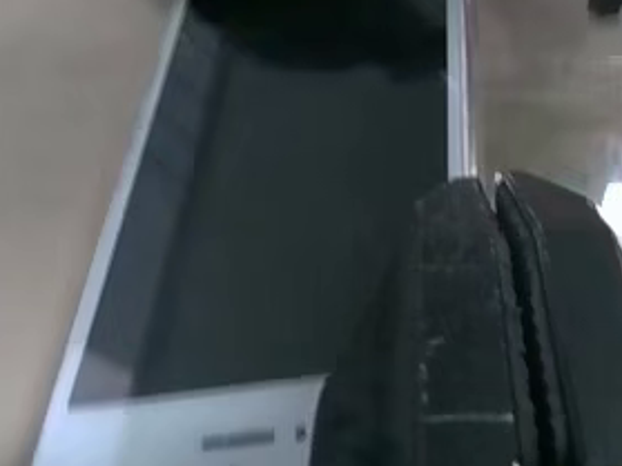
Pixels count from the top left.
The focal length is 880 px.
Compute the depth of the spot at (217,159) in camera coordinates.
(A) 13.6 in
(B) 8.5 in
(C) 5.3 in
(C) 5.3 in
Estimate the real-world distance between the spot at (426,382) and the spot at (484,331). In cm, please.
0.7 cm
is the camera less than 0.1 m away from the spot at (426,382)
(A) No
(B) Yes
(B) Yes
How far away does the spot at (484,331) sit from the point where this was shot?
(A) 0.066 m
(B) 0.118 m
(A) 0.066 m
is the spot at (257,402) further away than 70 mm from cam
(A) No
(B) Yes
(B) Yes
